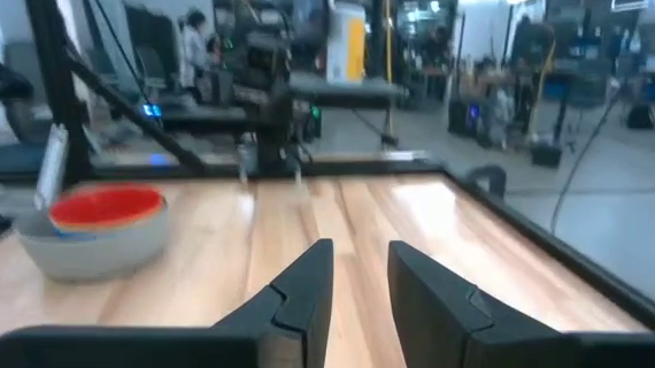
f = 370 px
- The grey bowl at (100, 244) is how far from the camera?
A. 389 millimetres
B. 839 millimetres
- A
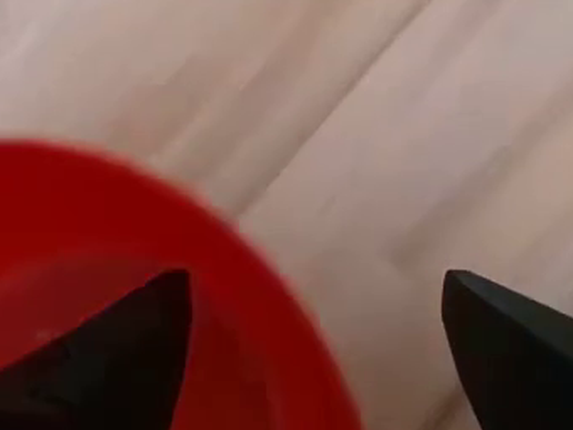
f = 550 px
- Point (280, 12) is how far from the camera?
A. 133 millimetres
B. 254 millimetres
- A
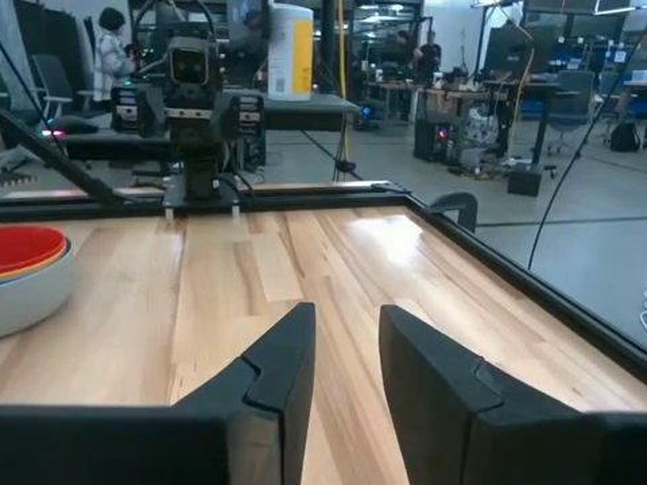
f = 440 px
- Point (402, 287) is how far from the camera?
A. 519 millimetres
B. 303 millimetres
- A
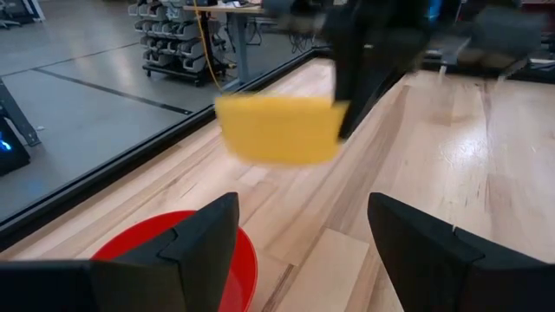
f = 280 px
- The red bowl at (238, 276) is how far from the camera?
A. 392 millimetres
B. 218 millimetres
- B
